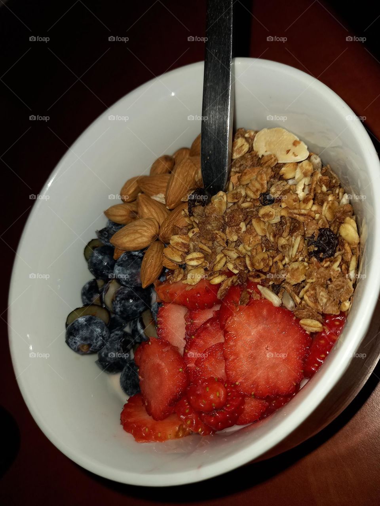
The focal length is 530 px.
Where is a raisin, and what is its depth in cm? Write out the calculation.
Pixel: (323, 244)
Edges: (316, 258), (332, 230)
Size in the image = √((332 − 316)² + (258 − 230)²) = 32 px
Physical size ≈ 1.1 cm
Distance = focal length × physical size ÷ size in the image = 530 × 1.1 ÷ 32 = 18.2 cm
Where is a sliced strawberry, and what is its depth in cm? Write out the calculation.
Pixel: (264, 350)
Edges: (256, 300), (272, 395)
Size in the image = √((272 − 256)² + (395 − 300)²) = 96 px
Physical size ≈ 3.4 cm
Distance = focal length × physical size ÷ size in the image = 530 × 3.4 ÷ 96 = 18.8 cm
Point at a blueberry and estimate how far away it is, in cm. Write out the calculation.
Pixel: (115, 352)
Edges: (106, 371), (125, 332)
Size in the image = √((125 − 106)² + (371 − 332)²) = 43 px
Physical size ≈ 1.7 cm
Distance = focal length × physical size ÷ size in the image = 530 × 1.7 ÷ 43 = 21.0 cm
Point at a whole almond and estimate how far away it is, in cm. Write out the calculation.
Pixel: (182, 181)
Edges: (168, 207), (196, 156)
Size in the image = √((196 − 168)² + (207 − 156)²) = 58 px
Physical size ≈ 2.4 cm
Distance = focal length × physical size ÷ size in the image = 530 × 2.4 ÷ 58 = 21.9 cm
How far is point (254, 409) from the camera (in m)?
0.18
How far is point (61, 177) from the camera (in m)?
0.21
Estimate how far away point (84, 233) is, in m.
0.23
